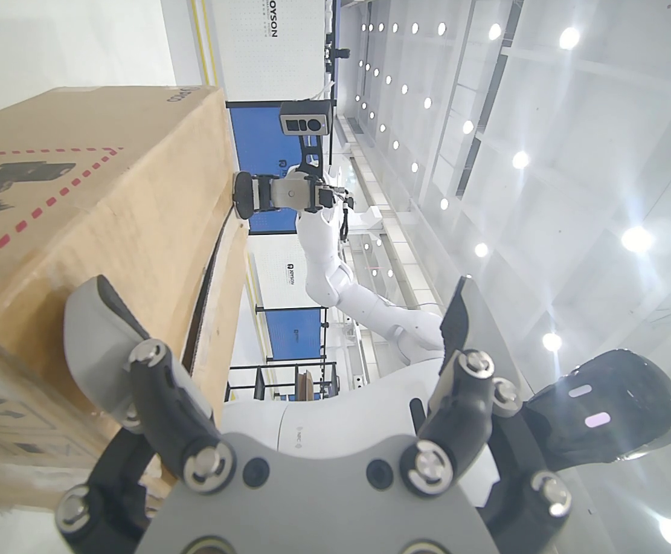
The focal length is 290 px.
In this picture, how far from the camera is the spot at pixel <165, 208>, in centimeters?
Somewhere near 14.9 cm.
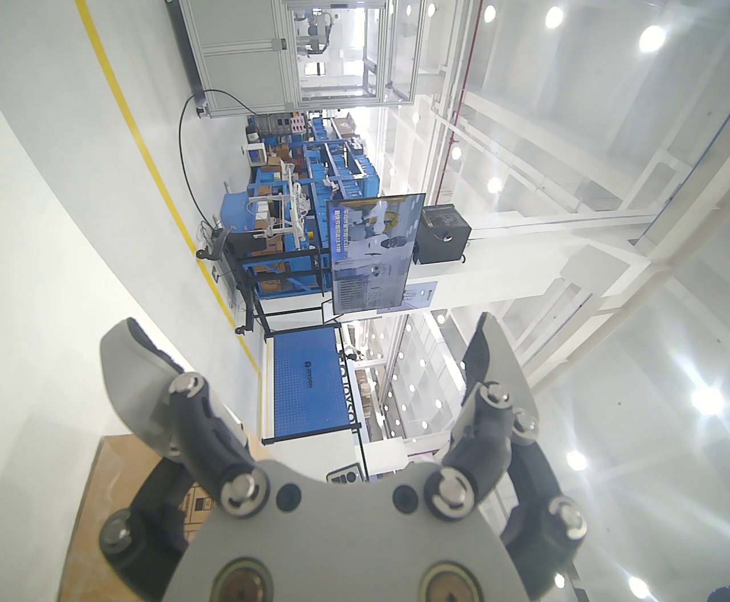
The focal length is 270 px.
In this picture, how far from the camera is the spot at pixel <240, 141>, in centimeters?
Somewhere near 395.2 cm.
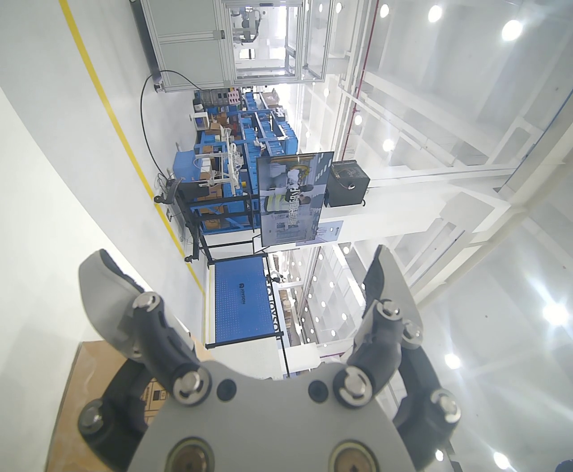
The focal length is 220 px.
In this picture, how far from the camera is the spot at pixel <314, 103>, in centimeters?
Somewhere near 584.5 cm.
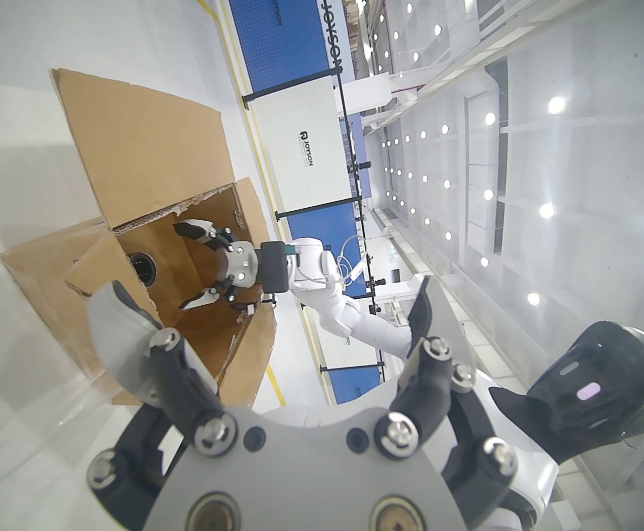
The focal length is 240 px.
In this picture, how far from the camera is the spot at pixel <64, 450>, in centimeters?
Somewhere near 24.9 cm.
